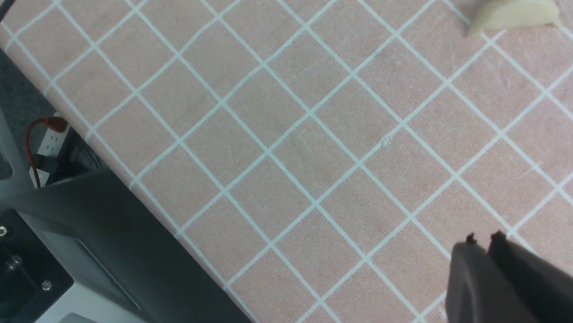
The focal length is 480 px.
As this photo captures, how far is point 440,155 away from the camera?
1.039 ft

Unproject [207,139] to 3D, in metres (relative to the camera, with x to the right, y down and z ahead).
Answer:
(-0.055, -0.016, 0.337)

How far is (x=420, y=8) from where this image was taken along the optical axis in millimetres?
332

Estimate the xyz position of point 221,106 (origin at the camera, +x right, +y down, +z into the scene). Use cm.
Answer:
(-4.6, -3.8, 33.9)

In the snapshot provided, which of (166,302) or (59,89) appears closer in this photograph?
(59,89)

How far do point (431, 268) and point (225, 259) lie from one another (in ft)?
0.443

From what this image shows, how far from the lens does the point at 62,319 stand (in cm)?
37.2

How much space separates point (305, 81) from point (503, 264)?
0.825 ft

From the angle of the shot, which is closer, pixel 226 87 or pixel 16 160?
pixel 226 87

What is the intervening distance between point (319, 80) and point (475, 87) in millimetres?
105

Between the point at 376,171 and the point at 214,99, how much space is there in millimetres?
124

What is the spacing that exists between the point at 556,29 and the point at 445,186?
0.129m

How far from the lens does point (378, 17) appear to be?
1.099ft

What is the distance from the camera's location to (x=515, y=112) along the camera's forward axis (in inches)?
12.40

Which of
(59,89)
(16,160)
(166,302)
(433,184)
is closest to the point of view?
(433,184)

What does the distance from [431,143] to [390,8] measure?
0.099 m

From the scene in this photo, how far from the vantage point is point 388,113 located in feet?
1.067

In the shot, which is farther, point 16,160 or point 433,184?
point 16,160

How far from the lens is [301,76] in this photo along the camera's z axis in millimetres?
336

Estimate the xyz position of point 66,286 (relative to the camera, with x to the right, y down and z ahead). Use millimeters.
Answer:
(-152, 87, 336)

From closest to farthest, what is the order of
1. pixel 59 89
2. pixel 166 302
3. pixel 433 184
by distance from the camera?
pixel 433 184, pixel 59 89, pixel 166 302

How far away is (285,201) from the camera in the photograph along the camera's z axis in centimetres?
32.5

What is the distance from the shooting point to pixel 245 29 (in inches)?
13.58
